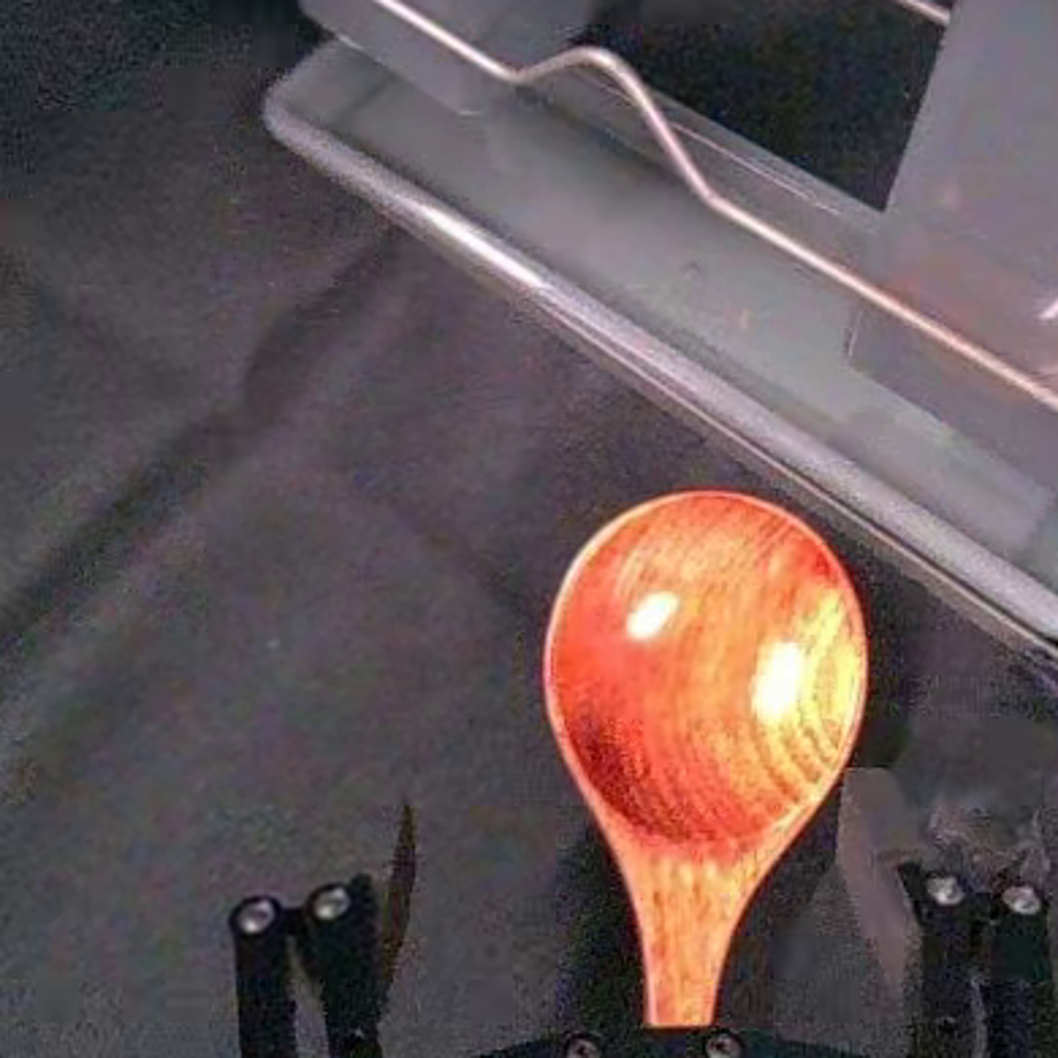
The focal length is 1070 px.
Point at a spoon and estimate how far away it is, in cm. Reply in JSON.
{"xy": [703, 647], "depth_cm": 20.8}
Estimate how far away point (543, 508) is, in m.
0.242
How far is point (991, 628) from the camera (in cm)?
21.9
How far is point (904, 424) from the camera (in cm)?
23.4
